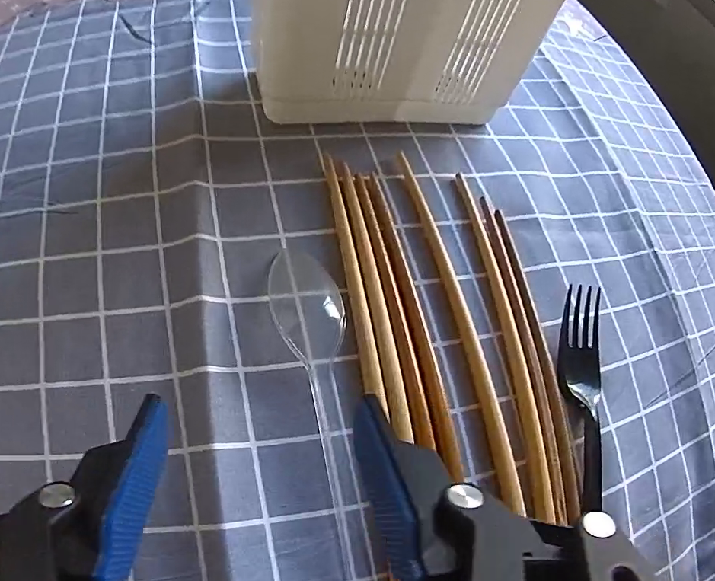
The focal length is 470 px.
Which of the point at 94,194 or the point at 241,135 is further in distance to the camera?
the point at 241,135

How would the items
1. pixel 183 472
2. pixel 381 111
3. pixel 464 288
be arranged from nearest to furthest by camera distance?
pixel 183 472, pixel 464 288, pixel 381 111

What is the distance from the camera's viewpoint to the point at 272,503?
145mm

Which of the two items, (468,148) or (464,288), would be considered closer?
(464,288)

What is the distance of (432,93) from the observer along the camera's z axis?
0.216m

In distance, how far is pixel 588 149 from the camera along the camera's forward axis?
0.870 feet

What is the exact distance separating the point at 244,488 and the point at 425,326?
9.1cm

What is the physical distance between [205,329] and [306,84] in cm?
11.5

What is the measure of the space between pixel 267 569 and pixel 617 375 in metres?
0.177

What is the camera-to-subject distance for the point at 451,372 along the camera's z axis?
182 millimetres

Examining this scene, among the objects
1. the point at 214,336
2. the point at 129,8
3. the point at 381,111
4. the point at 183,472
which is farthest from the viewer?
the point at 129,8

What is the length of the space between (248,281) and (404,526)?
0.399 ft

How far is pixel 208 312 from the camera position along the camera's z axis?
0.550 ft

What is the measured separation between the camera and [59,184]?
6.96 inches

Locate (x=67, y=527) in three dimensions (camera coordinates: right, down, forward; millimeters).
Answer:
(-47, 41, 61)

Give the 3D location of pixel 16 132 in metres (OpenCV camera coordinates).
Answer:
(-0.171, -0.084, 0.184)

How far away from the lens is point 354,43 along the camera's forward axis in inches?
6.99

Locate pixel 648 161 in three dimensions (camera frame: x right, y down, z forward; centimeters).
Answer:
(22.0, -9.1, 28.9)

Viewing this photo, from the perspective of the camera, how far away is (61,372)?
14.5cm

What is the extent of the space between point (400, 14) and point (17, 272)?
191mm

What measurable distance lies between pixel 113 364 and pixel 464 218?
0.542ft

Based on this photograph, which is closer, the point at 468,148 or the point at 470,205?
the point at 470,205

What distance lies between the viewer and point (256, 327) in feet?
0.561
